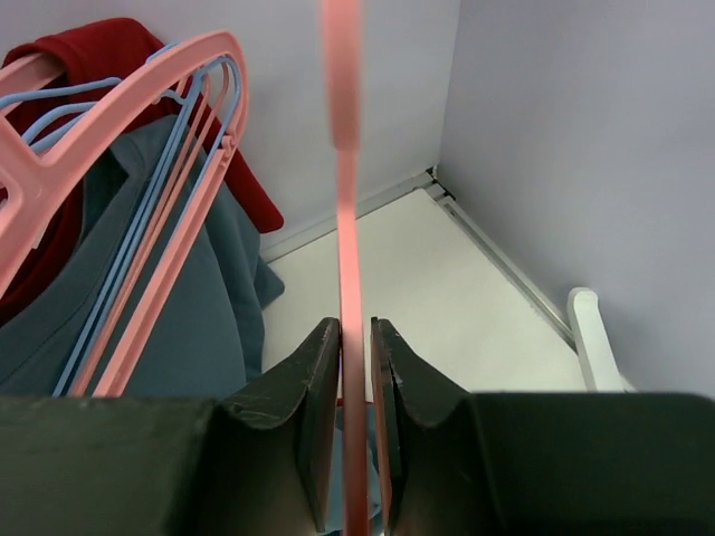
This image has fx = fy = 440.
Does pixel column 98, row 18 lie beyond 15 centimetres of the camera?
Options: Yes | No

Yes

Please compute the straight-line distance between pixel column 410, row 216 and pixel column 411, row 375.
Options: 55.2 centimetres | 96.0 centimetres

55.2 centimetres

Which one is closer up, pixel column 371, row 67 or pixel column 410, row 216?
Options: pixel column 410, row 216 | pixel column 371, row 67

pixel column 371, row 67

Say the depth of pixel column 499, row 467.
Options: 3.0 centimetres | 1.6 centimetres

3.0 centimetres

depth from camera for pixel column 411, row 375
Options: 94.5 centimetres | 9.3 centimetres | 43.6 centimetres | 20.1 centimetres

9.3 centimetres

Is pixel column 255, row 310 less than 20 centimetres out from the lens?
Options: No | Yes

No

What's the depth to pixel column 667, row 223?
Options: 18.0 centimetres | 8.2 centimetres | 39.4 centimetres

39.4 centimetres

